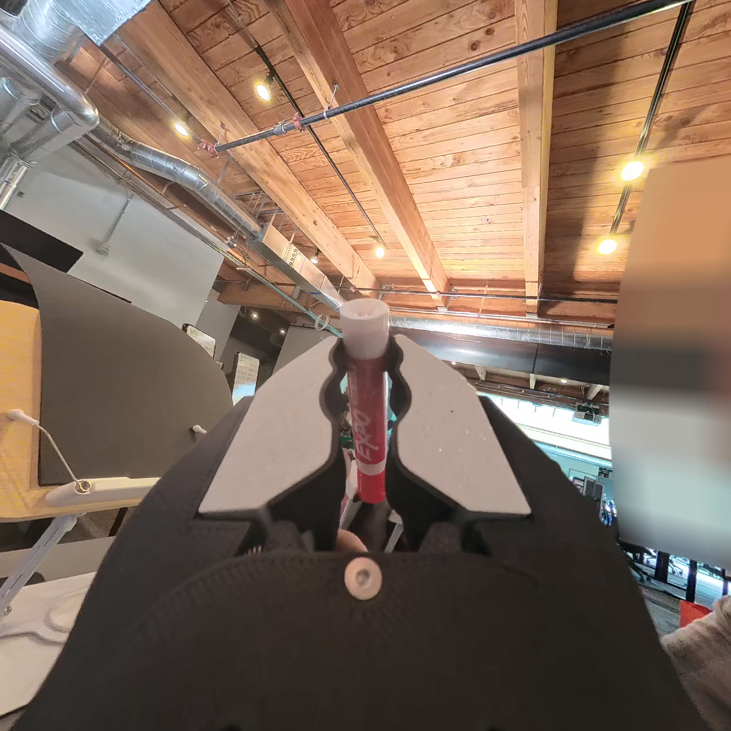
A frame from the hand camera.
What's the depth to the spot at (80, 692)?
0.04 m
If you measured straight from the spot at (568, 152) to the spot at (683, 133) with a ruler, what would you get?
0.64 m
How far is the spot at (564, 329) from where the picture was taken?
3.68 m
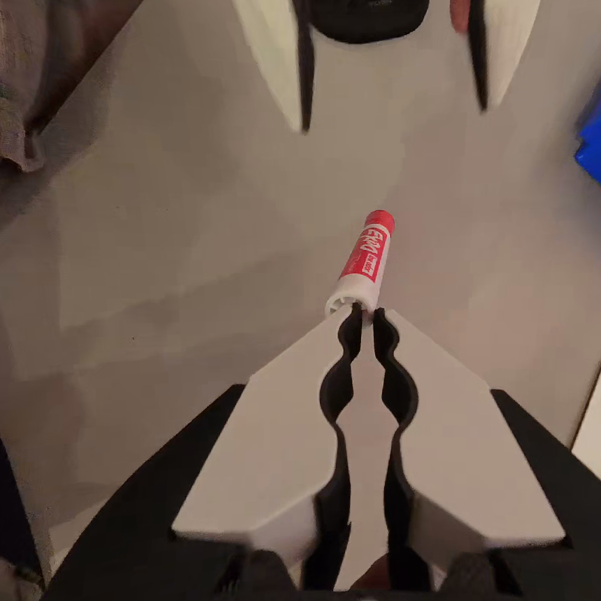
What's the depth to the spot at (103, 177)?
0.33 m
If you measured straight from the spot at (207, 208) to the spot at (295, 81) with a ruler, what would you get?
0.21 m
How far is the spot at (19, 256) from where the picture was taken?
0.31 m
